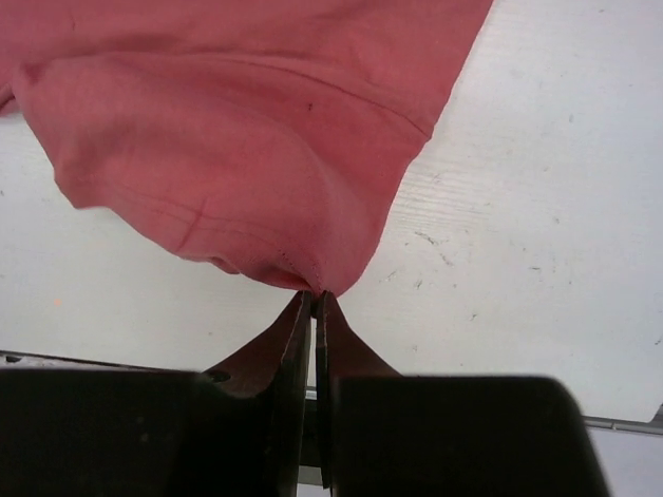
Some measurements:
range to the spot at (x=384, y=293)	30.3cm.
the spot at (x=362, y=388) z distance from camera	3.4cm.
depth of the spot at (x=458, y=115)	25.1cm.
